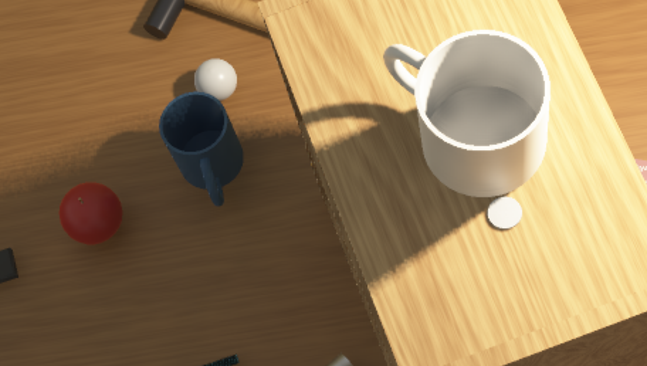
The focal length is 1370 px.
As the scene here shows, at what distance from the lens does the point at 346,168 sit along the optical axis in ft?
3.097

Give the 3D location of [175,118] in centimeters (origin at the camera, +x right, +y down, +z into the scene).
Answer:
(-14.3, -6.2, 132.5)

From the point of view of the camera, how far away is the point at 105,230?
4.313 feet

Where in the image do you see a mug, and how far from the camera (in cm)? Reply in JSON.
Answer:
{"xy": [196, 132], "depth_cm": 137.5}

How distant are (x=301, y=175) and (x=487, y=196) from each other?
0.450m

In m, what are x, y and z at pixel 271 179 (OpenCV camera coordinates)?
(-0.051, -0.003, 1.354)

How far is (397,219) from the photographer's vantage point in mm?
925

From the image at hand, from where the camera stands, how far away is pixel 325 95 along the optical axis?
3.173 ft

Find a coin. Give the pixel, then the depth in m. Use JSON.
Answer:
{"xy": [504, 213], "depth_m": 0.915}

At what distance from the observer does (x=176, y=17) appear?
142.4 cm

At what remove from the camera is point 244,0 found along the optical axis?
1.409m

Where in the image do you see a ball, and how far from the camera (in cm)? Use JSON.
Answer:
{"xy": [216, 78], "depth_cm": 135.9}

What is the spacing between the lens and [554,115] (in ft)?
3.083

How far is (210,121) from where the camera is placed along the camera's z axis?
1.358 metres
